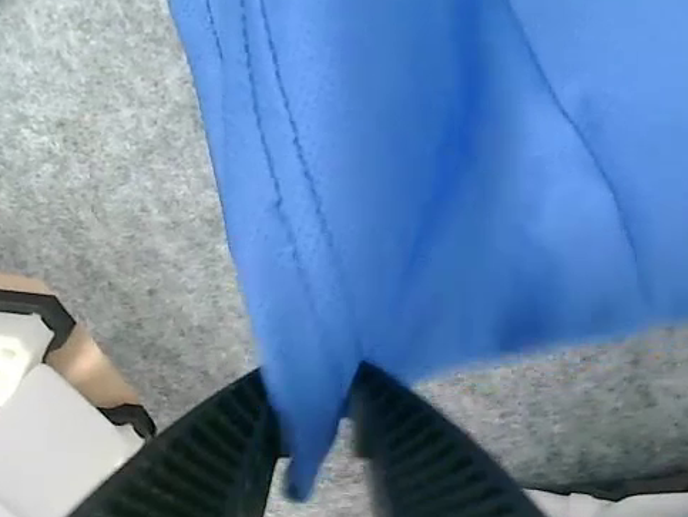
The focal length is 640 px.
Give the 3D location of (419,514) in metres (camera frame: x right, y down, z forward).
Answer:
(0.011, 0.036, 0.089)

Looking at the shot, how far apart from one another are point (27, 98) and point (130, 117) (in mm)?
31

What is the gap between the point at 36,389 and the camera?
22.0 centimetres

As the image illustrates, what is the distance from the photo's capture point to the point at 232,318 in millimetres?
223

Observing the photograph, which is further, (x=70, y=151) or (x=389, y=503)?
(x=70, y=151)

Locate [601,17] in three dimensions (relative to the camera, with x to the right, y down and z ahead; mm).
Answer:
(66, -62, 165)

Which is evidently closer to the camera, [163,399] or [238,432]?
[238,432]

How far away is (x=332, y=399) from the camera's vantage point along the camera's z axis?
0.13m

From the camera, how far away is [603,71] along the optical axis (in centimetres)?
16.9

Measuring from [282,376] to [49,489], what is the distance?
0.12 meters

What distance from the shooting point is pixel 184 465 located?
9.7cm

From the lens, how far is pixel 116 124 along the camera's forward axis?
7.61 inches

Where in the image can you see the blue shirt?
[483,171]

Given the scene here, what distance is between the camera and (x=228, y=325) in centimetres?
22.5

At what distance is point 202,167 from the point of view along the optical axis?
196 mm

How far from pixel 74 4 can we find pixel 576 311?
16.8 centimetres

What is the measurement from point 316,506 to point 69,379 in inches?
4.36

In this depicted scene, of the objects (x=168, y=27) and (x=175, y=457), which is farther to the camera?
(x=168, y=27)
